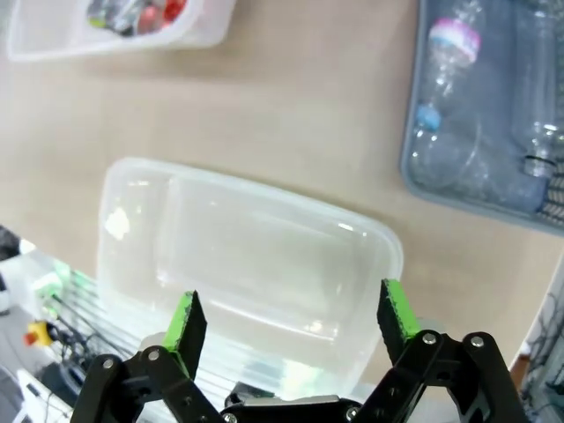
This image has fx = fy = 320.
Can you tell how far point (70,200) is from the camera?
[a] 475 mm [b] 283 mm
a
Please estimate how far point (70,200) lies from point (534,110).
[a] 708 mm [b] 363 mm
a
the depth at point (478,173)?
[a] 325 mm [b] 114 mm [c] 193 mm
a
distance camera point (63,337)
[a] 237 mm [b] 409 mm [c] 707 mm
c
